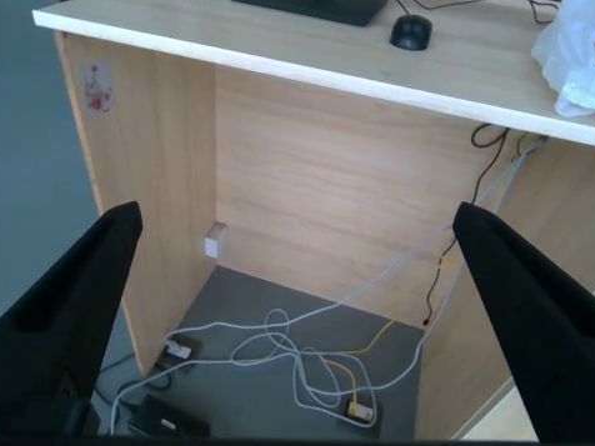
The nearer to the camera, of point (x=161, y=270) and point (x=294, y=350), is point (x=161, y=270).
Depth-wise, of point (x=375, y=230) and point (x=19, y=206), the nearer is point (x=375, y=230).
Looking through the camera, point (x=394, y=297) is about 126.6 cm away.
